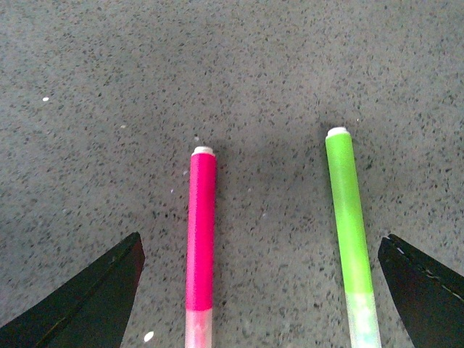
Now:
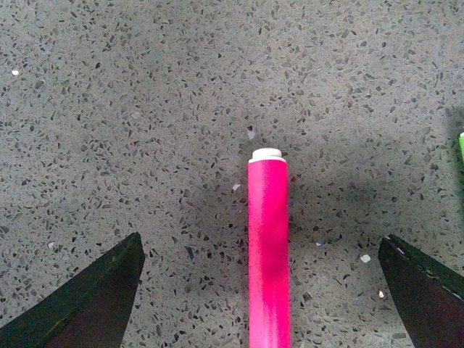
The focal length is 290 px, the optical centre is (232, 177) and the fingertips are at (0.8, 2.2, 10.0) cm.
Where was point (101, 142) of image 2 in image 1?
[99, 144]
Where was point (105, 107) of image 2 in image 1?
[103, 121]
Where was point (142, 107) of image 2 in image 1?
[127, 122]
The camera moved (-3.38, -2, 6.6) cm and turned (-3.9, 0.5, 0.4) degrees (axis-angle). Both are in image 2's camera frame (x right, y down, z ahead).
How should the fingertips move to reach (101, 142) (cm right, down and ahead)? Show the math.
In image 1: (99, 144)
Lens distortion: small
Without the rotation = (99, 144) rotated by (3.9, -0.5, -0.4) degrees = (94, 125)
Parallax in y = 125 - 142 = -17 px
Pixels from centre = 125 - 177 = -52 px
Depth = (focal length · move down - pixels from centre · move ahead) / parallax = (290 · (-2) - (-52) · 6.6) / (-17) = (-580 - (-343.2)) / (-17) = -236.8 / (-17) = 13.9 cm
Right of the camera = (x - centre x) · depth / focal length = (101 - 232) · 13.9 / 290 = -6.3 cm
Down from the camera = (y - centre y) · depth / focal length = (142 - 177) · 13.9 / 290 = -1.7 cm
Offset = (right, down, depth) - fingertips = (-6.3, -1.7, 13.9) - (0.8, 2.2, 10.0) = (-7.1, -3.9, 3.9) cm
Between the fingers? no
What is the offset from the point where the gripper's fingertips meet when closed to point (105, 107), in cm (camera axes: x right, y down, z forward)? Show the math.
In image 1: (103, 121)
Lens distortion: small
Without the rotation = (103, 121) rotated by (3.9, -0.5, -0.4) degrees = (97, 101)
Parallax in x = 97 - 105 = -8 px, too small to triangulate
Depth by eye ≈ 13.3 cm
Right of the camera = (x - centre x) · depth / focal length = (105 - 232) · 13.3 / 290 = -5.8 cm
Down from the camera = (y - centre y) · depth / focal length = (107 - 177) · 13.3 / 290 = -3.2 cm
Offset = (right, down, depth) - fingertips = (-5.8, -3.2, 13.3) - (0.8, 2.2, 10.0) = (-6.6, -5.4, 3.3) cm
Between the fingers? no
